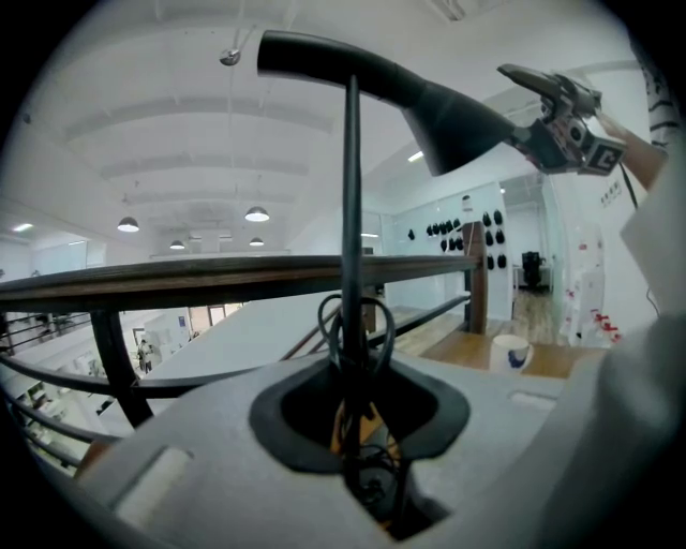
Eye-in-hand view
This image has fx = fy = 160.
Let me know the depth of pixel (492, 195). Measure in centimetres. 238.1 cm
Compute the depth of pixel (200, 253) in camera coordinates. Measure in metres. 4.937 m
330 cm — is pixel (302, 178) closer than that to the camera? no
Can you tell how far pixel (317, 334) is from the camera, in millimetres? 2004 mm
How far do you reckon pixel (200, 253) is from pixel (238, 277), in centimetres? 736.4 cm
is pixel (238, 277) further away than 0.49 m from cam no
